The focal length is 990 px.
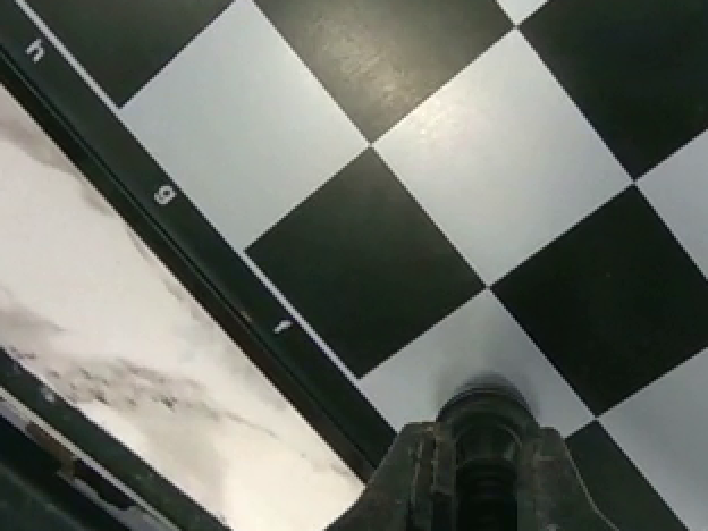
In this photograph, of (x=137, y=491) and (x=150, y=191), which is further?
(x=137, y=491)

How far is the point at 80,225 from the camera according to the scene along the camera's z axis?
0.210 meters

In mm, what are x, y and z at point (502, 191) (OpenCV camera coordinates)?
(25, -12, 165)

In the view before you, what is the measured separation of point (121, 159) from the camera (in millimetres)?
183

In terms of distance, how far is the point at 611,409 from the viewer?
0.566 feet

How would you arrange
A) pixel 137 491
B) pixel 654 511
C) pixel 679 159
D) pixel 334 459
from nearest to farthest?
pixel 679 159
pixel 654 511
pixel 334 459
pixel 137 491

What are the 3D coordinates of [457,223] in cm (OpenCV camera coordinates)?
(1.8, -0.7, 16.9)

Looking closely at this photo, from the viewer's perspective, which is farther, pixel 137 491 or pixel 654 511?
pixel 137 491

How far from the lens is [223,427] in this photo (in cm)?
21.7

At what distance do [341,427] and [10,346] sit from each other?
7.9 centimetres

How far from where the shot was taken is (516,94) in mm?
159

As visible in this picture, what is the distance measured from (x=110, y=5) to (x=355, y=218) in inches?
2.09

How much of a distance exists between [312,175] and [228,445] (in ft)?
0.238

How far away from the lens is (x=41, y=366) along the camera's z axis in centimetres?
22.4

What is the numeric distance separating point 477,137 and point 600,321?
38mm

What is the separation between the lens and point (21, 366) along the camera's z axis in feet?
0.744

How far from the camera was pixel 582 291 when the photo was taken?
0.167m

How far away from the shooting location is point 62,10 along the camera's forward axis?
0.581 ft

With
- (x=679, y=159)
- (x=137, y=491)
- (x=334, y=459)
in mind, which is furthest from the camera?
(x=137, y=491)

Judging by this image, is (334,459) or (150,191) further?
(334,459)

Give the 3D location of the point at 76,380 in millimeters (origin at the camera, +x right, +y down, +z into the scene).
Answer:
(-58, 25, 223)
